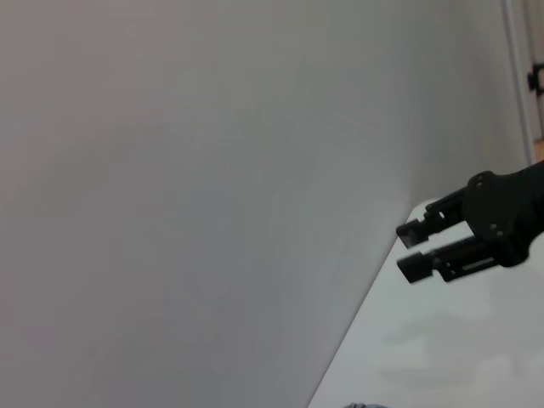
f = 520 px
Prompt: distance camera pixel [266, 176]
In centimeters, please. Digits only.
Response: 45.9

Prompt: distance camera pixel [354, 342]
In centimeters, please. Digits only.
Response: 53.8

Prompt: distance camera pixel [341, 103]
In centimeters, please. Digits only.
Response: 55.1

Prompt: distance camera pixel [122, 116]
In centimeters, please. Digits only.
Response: 34.1

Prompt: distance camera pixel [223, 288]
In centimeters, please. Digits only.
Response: 42.2

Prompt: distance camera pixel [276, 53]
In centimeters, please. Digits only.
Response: 46.3

